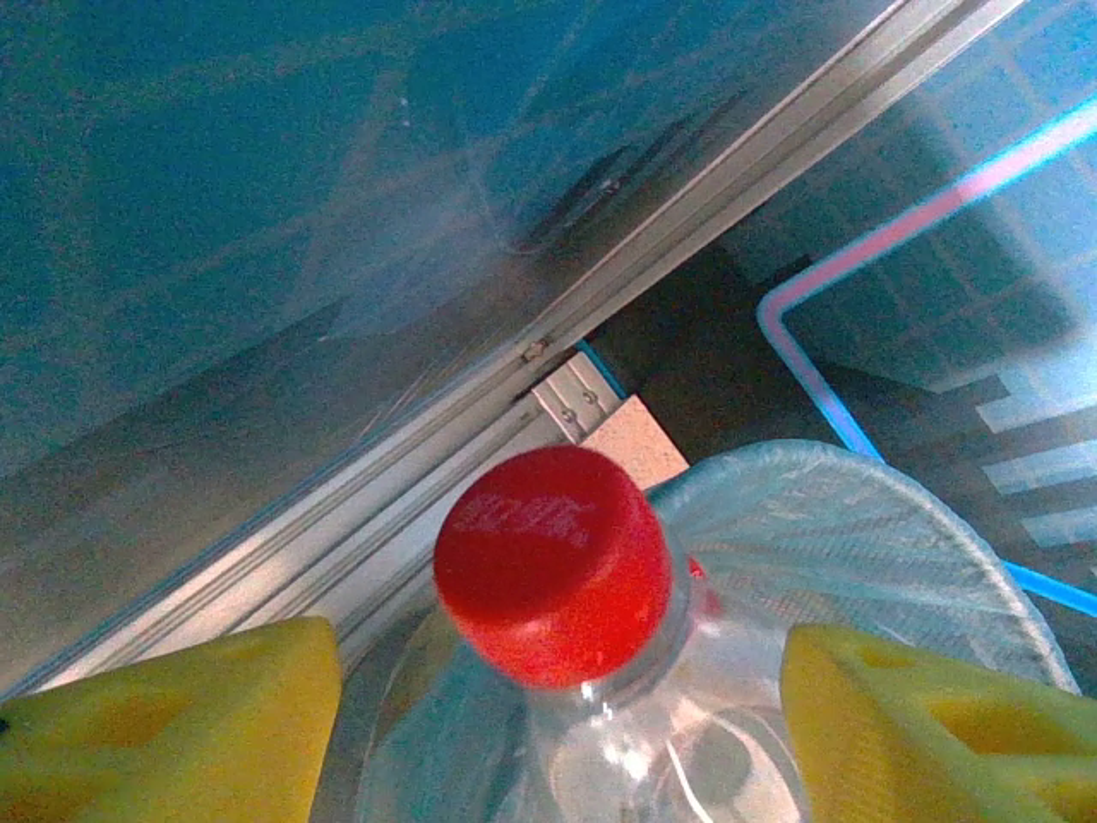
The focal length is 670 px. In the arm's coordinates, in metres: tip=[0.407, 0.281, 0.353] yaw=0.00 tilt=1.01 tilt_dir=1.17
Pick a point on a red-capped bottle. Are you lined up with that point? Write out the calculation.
Red-capped bottle: at (551, 558)
Going straight down, the gripper lands at: (557, 655)
Offset right in the image ≈ -0.010 m
Offset up in the image ≈ 0.010 m
Image right, in the arm's axes = (cos(yaw), sin(yaw)) = (cos(0.00), sin(0.00)) = (1.000, 0.000)
Image up, in the arm's axes = (-sin(yaw), cos(yaw)) = (0.000, 1.000)
Move = offset right × image right + offset up × image up = -0.010 × (1.000, 0.000) + 0.010 × (0.000, 1.000) = (-0.010, 0.010) m
Goal = tip + move = (0.407, 0.281) + (-0.010, 0.010) = (0.397, 0.291) m
Length of the move = √((-0.010)² + 0.010²) = 0.014 m
Lined up (within 0.02 m)? 0.014 < 0.02, so yes
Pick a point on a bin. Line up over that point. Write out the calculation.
Bin: at (856, 532)
Going straight down, the gripper lands at: (557, 655)
Offset right in the image ≈ 0.179 m
Offset up in the image ≈ 0.056 m
Image right, in the arm's axes = (cos(yaw), sin(yaw)) = (cos(0.00), sin(0.00)) = (1.000, 0.000)
Image up, in the arm's axes = (-sin(yaw), cos(yaw)) = (0.000, 1.000)
Move = offset right × image right + offset up × image up = 0.179 × (1.000, 0.000) + 0.056 × (0.000, 1.000) = (0.179, 0.056) m
Goal = tip + move = (0.407, 0.281) + (0.179, 0.056) = (0.586, 0.337) m
Length of the move = √(0.179² + 0.056²) = 0.188 m
Lined up before moving (within 0.02 m)? 0.188 ≥ 0.02, so no
